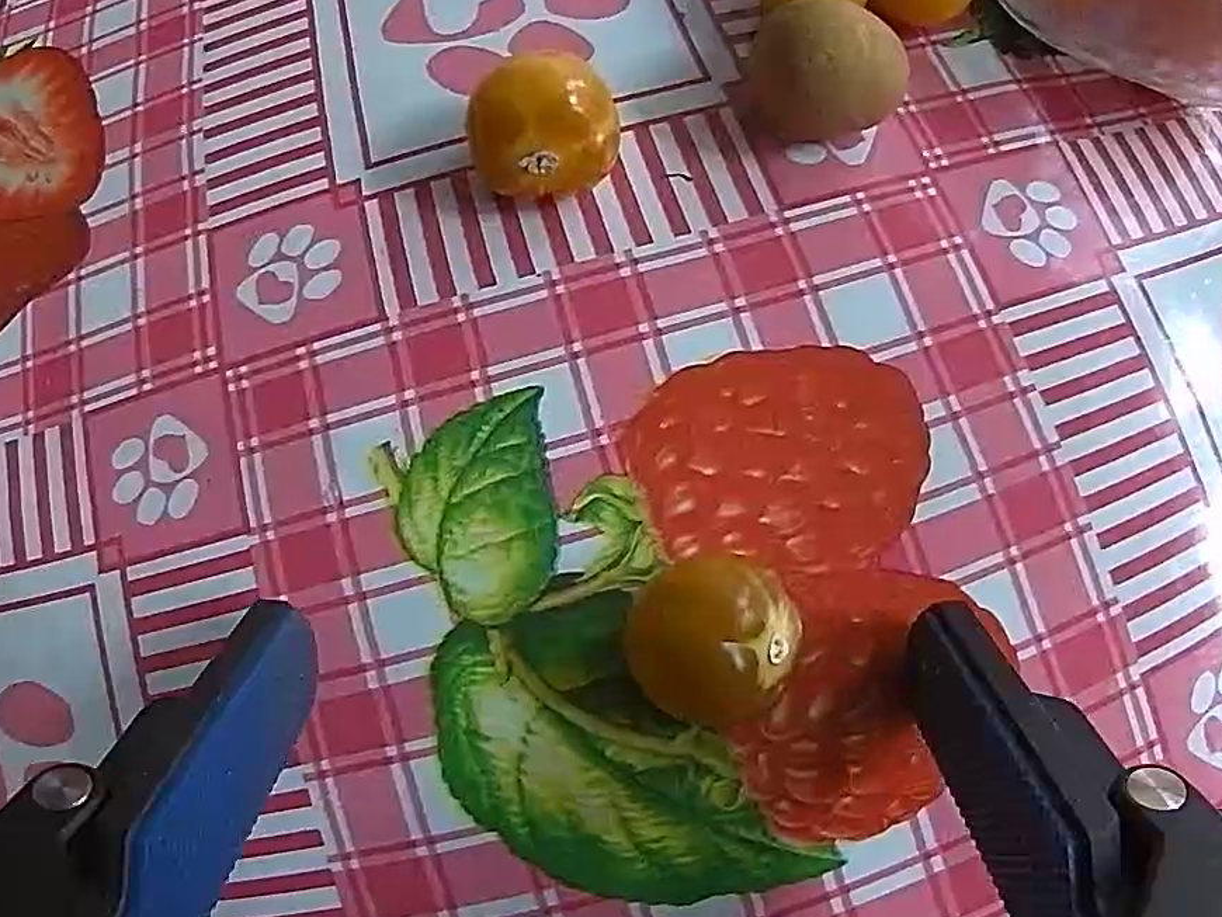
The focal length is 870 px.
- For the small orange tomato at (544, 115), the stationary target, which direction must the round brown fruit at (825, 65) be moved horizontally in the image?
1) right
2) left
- 2
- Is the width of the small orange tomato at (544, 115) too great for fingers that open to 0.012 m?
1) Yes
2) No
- 1
